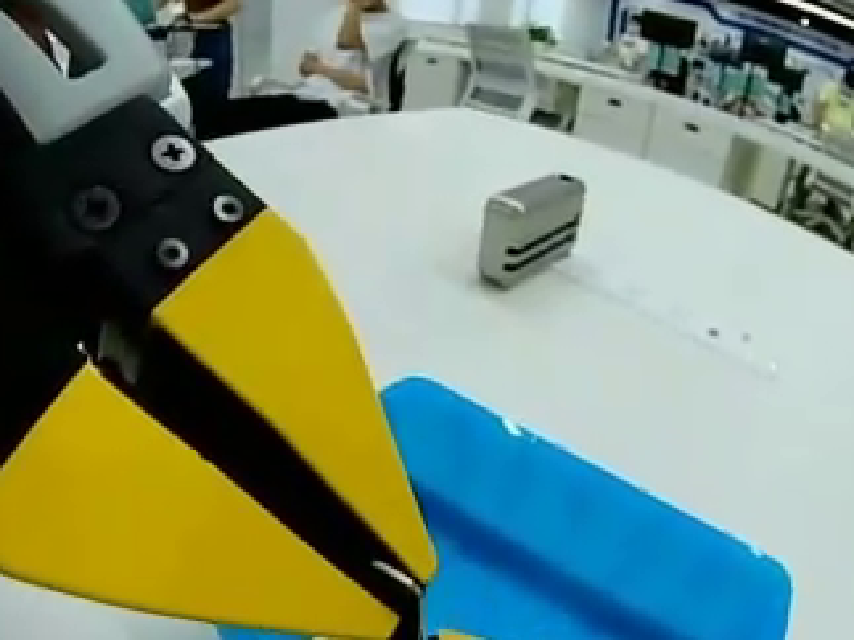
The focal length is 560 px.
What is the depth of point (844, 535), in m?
0.219
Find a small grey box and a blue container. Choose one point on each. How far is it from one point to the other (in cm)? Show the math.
Small grey box: pixel (530, 228), depth ≈ 38.7 cm
Blue container: pixel (659, 614), depth ≈ 17.9 cm
Gap across the image ≈ 19.1 cm
Depth gap = 38.7 - 17.9 = 20.8 cm
Distance = √(gap across the image² + depth gap²) = √(19.1² + 20.8²) = 28.2 cm
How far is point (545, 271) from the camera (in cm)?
43.9
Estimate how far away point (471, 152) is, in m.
0.742
